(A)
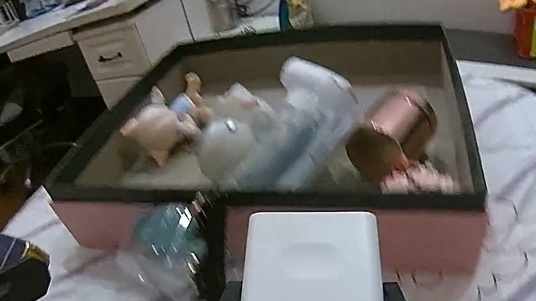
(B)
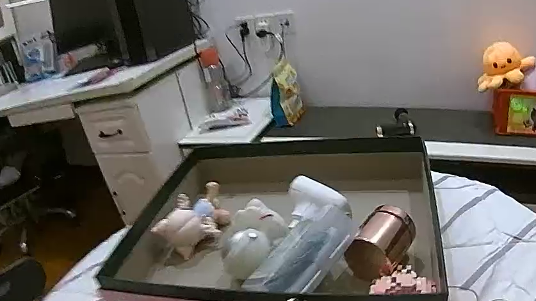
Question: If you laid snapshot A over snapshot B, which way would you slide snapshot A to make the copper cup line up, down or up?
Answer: down

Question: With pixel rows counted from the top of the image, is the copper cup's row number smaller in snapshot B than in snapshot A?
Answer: no

